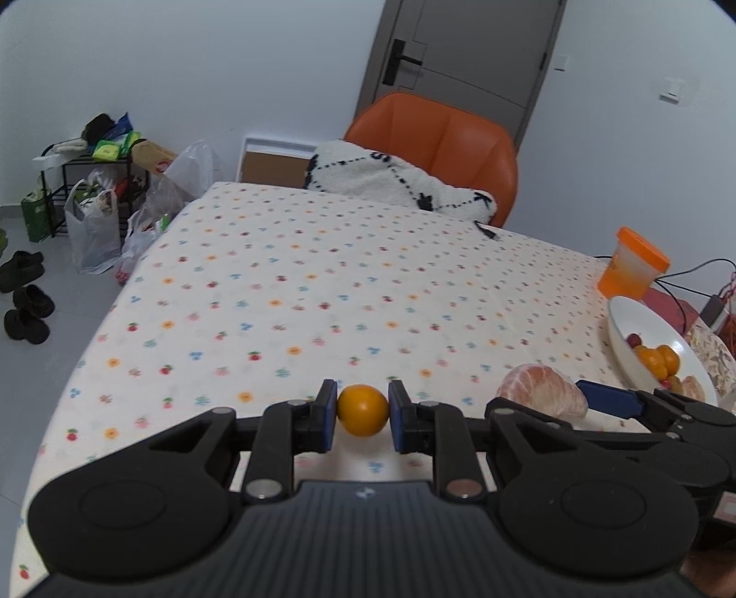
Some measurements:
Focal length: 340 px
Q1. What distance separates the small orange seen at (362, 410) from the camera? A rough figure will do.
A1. 133 mm

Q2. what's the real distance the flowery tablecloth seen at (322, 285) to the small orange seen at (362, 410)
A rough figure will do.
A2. 155 mm

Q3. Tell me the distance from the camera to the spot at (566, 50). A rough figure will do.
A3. 1083 mm

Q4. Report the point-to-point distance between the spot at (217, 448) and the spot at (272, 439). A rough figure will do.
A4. 14 mm

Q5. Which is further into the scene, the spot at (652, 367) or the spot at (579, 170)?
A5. The spot at (579, 170)

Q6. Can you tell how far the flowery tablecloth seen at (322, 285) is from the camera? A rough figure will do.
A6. 273 mm

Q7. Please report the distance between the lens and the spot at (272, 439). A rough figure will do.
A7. 80 mm

